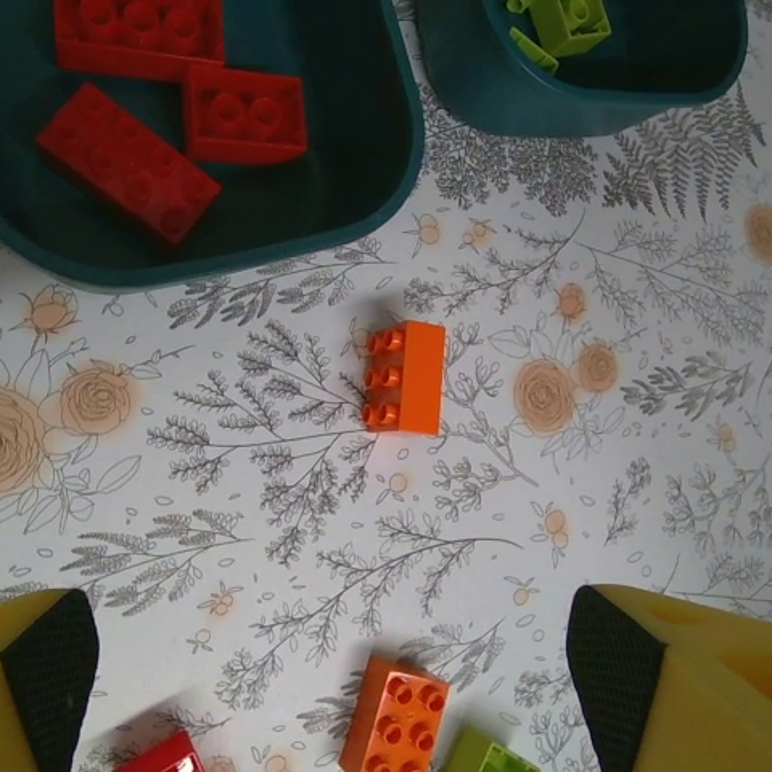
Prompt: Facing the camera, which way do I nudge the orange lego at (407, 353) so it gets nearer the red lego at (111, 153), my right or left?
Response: Right.

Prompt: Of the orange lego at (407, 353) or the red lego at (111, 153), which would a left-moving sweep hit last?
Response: The red lego.

